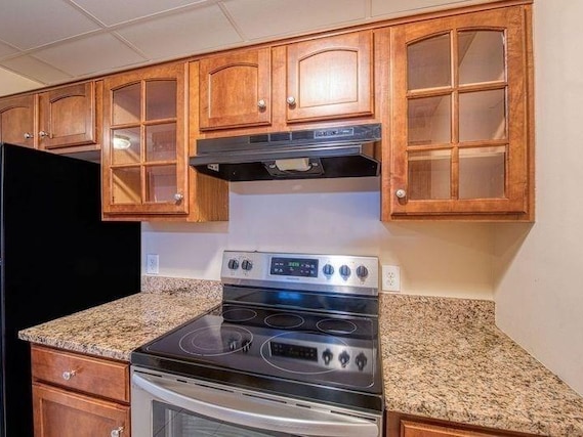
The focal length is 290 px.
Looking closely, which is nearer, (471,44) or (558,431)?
(558,431)

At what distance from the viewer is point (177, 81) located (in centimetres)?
132

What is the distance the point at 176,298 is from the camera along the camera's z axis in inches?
65.5

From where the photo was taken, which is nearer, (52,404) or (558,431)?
(558,431)

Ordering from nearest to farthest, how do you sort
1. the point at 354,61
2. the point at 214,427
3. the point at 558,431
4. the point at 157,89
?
the point at 558,431
the point at 214,427
the point at 354,61
the point at 157,89

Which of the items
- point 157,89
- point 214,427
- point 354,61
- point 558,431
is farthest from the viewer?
point 157,89

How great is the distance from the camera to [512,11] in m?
1.01

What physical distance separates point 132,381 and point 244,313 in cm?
55

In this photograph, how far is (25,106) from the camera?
1.58 m

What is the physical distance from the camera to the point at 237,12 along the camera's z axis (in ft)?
4.40

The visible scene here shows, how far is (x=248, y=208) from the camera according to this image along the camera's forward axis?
1.61 meters

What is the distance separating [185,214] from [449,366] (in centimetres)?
116

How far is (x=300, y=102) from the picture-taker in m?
1.17

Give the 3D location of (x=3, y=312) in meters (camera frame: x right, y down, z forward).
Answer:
(-1.12, 0.37, 1.11)

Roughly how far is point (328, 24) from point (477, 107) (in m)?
0.83

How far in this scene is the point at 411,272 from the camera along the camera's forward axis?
140 centimetres

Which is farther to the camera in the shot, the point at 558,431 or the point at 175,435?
the point at 175,435

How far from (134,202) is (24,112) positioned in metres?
0.90

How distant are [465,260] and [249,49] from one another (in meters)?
1.32

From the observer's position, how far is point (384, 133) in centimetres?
110

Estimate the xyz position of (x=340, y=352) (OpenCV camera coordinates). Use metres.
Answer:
(0.17, 0.47, 1.04)

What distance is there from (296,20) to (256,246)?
3.72ft

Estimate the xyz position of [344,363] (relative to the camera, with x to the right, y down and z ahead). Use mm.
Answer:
(170, 468, 953)
